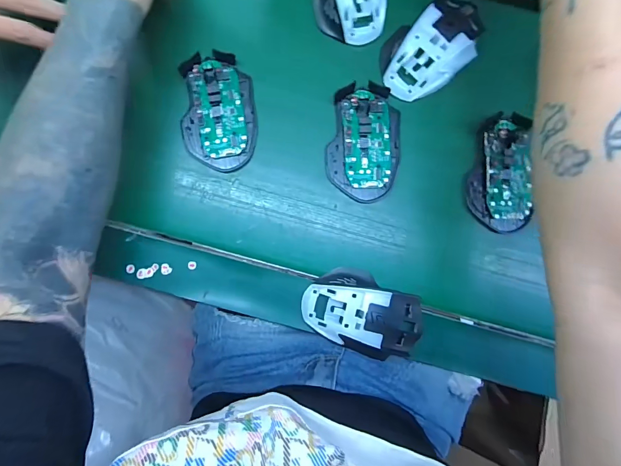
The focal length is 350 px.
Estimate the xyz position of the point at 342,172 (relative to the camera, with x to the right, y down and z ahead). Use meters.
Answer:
(0.032, -0.062, 0.365)

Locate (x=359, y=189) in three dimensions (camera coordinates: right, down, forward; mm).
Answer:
(49, -44, 363)

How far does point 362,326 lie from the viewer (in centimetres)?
32.8

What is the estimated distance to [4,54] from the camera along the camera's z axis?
1.195 feet

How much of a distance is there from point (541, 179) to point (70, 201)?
1.077 ft

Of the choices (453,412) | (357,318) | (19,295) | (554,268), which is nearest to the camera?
(19,295)

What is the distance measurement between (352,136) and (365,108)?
0.033 m

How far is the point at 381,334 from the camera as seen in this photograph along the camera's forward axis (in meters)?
0.332

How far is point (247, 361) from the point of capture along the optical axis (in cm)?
48.5

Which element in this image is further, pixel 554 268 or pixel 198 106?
pixel 198 106

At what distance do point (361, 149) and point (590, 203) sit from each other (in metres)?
0.194

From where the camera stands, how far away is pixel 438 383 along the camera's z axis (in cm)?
47.8

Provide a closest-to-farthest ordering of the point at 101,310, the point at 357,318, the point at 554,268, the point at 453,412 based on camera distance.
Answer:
the point at 554,268, the point at 357,318, the point at 453,412, the point at 101,310

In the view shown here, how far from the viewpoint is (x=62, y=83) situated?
0.247 meters

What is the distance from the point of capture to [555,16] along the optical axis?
0.754 feet

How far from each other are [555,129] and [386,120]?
6.35 inches

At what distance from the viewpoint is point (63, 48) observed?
252 millimetres

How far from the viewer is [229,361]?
48.6 cm

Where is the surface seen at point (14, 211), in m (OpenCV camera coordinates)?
(-0.197, -0.015, 0.226)

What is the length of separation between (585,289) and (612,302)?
1.5 centimetres

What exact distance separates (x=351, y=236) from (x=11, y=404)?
28.4 cm

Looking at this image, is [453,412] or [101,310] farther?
[101,310]

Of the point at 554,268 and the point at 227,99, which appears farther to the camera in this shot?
the point at 227,99
